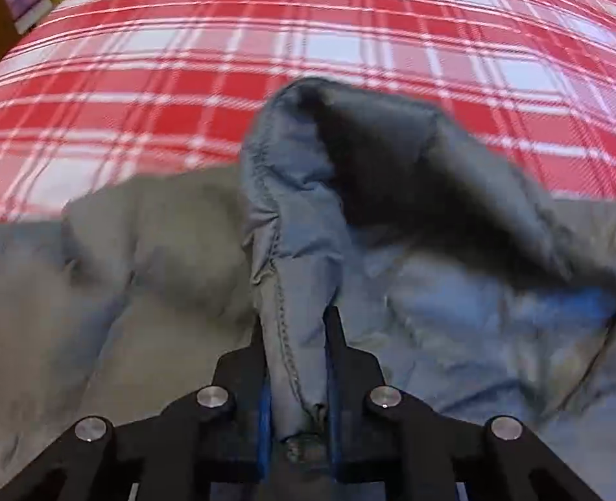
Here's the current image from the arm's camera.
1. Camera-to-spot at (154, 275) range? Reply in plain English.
Somewhere near 15.8 centimeters.
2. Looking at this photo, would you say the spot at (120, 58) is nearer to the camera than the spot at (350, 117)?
No.
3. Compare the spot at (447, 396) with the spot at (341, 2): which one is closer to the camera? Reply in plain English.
The spot at (447, 396), by the look of it.
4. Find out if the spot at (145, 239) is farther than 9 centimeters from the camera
Yes.
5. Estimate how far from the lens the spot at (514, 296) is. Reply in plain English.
It's about 16.2 centimeters away.
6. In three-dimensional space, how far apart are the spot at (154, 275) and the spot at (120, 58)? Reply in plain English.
~24.3 centimeters
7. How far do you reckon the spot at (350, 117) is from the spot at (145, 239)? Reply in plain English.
~10.0 centimeters
